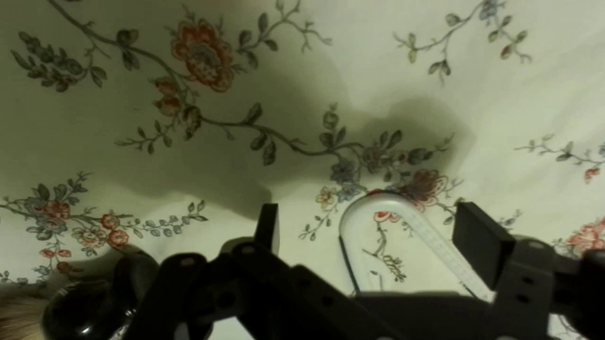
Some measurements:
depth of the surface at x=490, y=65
Close to 5.8 inches.
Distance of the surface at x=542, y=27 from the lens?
Somewhere near 5.5 inches.
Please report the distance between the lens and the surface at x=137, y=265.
I'd estimate 7.0 inches.
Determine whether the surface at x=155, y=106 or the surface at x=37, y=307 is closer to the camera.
Going with the surface at x=155, y=106.
